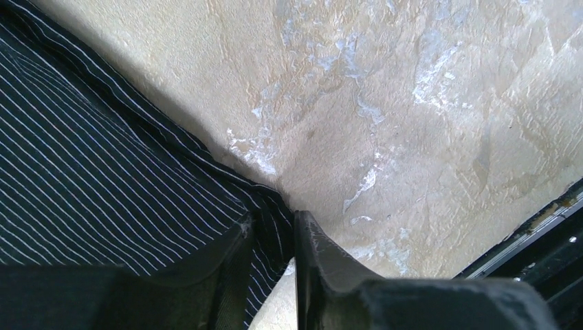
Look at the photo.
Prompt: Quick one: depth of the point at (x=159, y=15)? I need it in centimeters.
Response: 13.3 centimeters

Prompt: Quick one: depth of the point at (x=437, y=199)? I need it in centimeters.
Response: 14.6 centimeters

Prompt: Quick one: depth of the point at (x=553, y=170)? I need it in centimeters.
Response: 14.1 centimeters

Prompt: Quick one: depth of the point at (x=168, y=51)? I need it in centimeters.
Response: 13.7 centimeters

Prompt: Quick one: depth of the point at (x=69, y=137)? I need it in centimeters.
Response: 14.4 centimeters

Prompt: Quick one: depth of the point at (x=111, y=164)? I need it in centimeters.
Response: 14.6 centimeters

